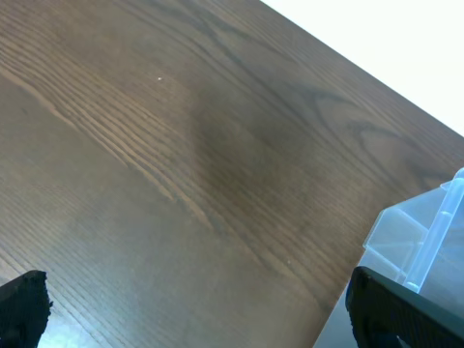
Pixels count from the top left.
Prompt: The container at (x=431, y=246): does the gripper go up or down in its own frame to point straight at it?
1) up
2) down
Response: 2

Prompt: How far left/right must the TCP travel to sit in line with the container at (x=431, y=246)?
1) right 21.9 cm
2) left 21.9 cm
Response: 1

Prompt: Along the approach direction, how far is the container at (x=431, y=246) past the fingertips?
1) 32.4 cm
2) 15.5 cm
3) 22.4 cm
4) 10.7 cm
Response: 2

